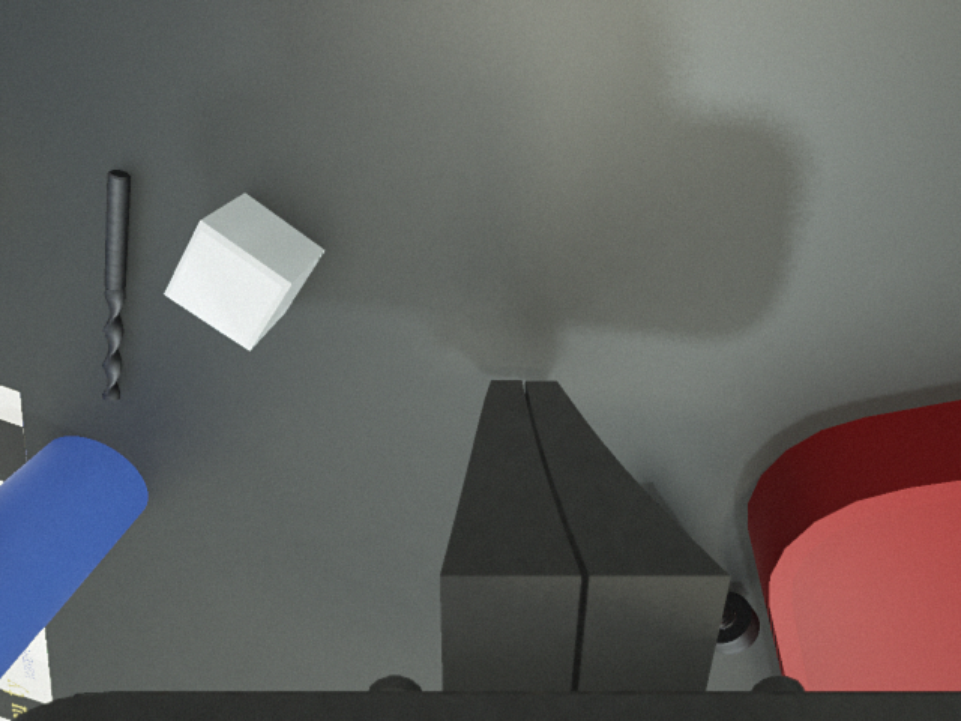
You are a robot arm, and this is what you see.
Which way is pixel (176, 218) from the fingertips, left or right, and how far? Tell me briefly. 7.5 cm left to line up with pixel (176, 218).
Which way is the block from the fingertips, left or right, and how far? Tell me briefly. 5.4 cm left to line up with the block.
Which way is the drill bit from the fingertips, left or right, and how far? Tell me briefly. 9.1 cm left to line up with the drill bit.
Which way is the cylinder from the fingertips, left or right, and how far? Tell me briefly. 11.4 cm left to line up with the cylinder.
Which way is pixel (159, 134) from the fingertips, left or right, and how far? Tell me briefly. 7.4 cm left to line up with pixel (159, 134).
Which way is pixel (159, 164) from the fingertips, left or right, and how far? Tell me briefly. 7.6 cm left to line up with pixel (159, 164).
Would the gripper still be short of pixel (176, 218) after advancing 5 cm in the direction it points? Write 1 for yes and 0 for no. 0
